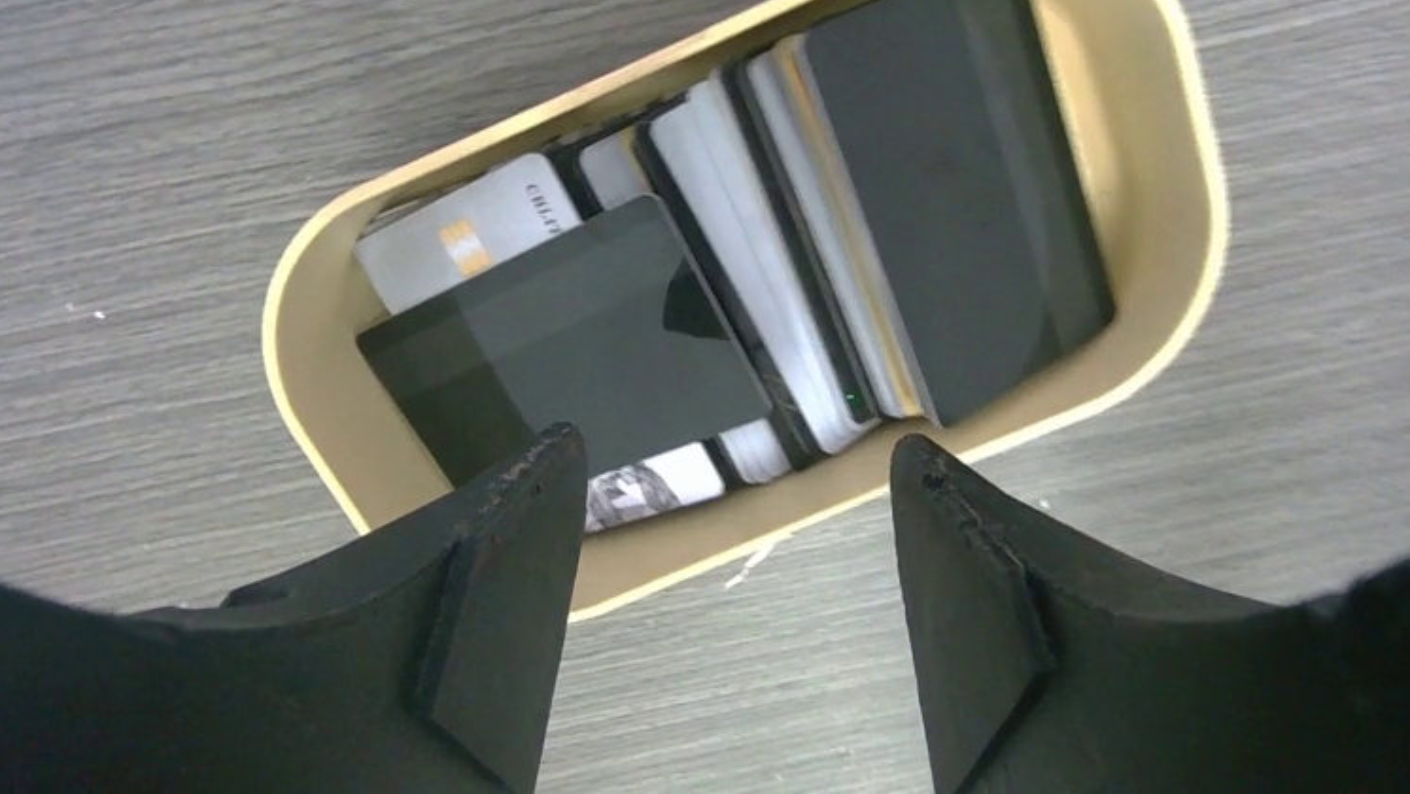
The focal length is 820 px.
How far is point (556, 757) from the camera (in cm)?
24.8
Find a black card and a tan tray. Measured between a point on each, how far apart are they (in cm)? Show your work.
Black card: at (579, 339), depth ≈ 17.6 cm
Tan tray: at (1112, 17), depth ≈ 16.1 cm
Gap across the image ≈ 12.6 cm
Depth gap = 17.6 − 16.1 = 1.5 cm
Distance = √(gap across the image² + depth gap²) = √(12.6² + 1.5²) = 12.7 cm
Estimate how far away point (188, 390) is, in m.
0.20
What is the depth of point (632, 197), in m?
0.17
